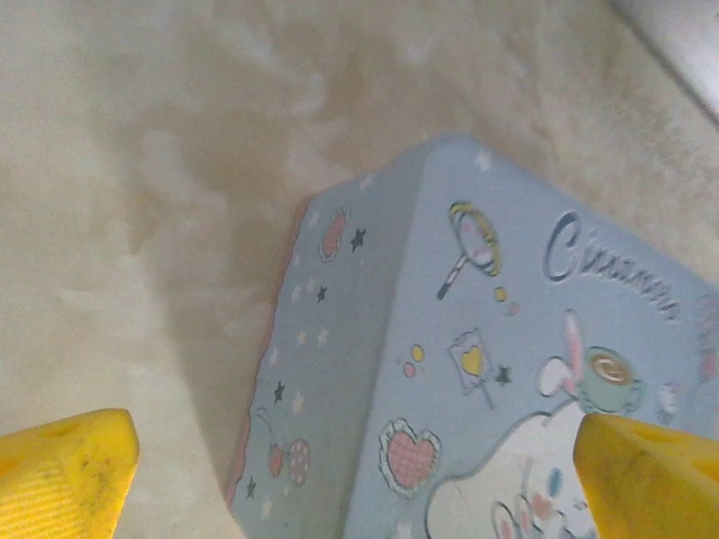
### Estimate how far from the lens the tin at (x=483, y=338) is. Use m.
0.113 metres

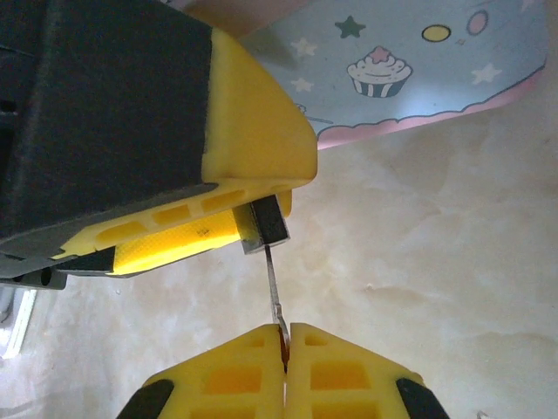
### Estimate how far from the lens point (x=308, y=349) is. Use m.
0.076 metres

